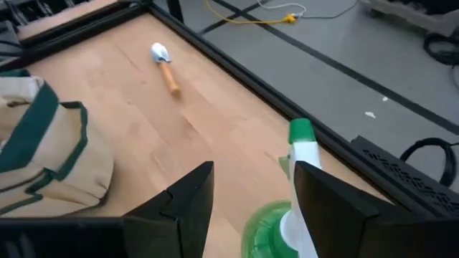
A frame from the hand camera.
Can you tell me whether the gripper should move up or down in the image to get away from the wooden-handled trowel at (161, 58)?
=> Down.
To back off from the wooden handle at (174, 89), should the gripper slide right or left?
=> Right.
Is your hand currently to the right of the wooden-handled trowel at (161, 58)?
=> Yes.
